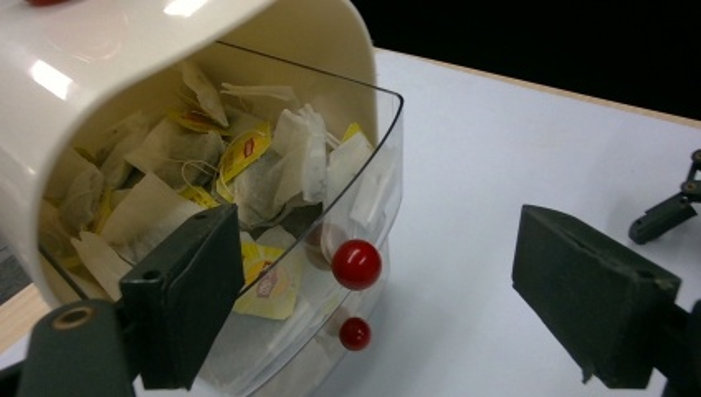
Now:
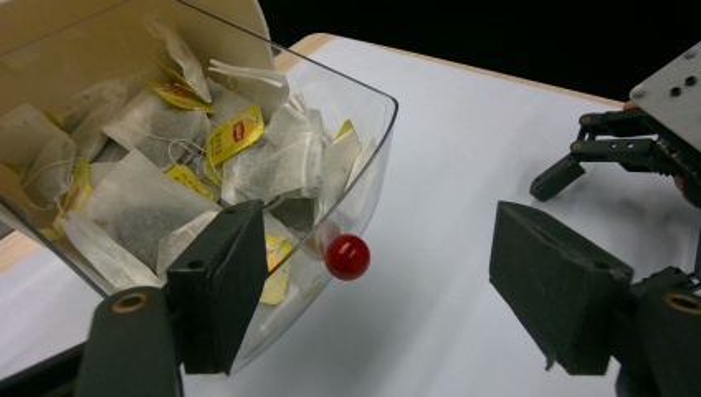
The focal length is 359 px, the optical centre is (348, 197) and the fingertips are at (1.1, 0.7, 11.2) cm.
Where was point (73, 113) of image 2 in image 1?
[104, 147]
